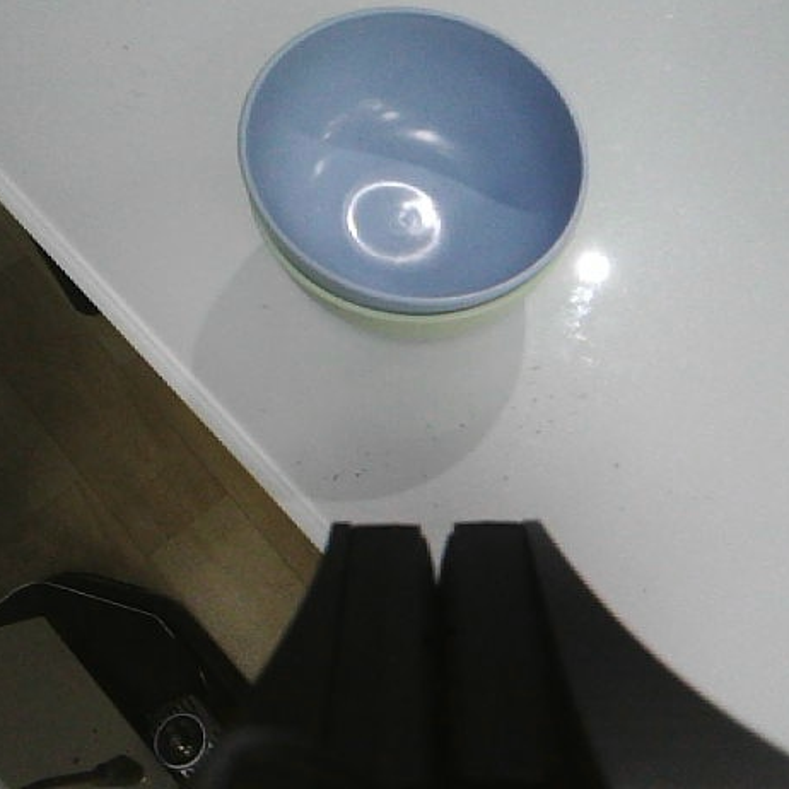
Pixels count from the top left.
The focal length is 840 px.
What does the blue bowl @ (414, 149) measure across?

My estimate is 5.2 in.

